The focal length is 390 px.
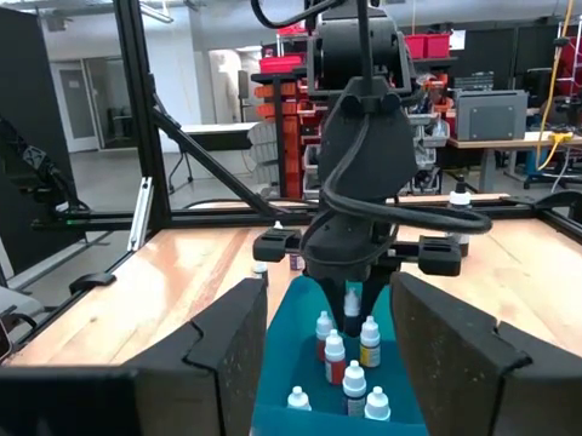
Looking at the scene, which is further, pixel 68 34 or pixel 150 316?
pixel 68 34

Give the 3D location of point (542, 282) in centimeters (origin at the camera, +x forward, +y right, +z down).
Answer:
(51.3, 33.3, 8.6)

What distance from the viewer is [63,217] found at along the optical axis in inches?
34.90

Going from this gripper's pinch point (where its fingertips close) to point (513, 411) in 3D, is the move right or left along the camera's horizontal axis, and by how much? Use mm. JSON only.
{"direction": "right", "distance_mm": 21}

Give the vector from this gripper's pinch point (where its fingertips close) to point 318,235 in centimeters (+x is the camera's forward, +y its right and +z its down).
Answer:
(17.8, 0.8, -0.6)

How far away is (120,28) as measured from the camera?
726 mm

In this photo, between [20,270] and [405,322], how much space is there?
148.58 inches

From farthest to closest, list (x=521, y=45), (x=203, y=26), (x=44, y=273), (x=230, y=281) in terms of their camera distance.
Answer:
(x=203, y=26) → (x=521, y=45) → (x=44, y=273) → (x=230, y=281)

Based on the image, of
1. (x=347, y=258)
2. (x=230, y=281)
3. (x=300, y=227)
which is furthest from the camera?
(x=300, y=227)

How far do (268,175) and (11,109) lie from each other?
79.01 inches

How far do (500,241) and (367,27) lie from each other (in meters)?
0.527

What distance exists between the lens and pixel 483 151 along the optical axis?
2.787m

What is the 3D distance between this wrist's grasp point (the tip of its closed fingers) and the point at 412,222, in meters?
0.149

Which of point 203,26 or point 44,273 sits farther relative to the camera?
point 203,26

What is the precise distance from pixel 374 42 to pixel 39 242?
3740 millimetres

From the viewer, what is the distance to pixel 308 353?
397 millimetres

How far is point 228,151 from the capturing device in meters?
4.418

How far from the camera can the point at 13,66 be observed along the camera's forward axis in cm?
293.8

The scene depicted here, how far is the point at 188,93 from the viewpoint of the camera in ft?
15.521

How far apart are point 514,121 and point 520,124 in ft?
0.130

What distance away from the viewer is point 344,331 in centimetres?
37.8

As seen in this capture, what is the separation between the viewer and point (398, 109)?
24.0cm

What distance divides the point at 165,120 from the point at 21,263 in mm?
3098

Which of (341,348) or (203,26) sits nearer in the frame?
(341,348)

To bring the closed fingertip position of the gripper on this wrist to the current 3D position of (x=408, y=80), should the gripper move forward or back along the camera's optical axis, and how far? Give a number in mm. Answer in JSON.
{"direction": "forward", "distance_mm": 177}

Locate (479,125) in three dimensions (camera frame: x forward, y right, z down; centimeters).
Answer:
(244.9, 118.5, -58.2)

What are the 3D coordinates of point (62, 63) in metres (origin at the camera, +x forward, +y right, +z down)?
(4.323, -2.516, -1.702)
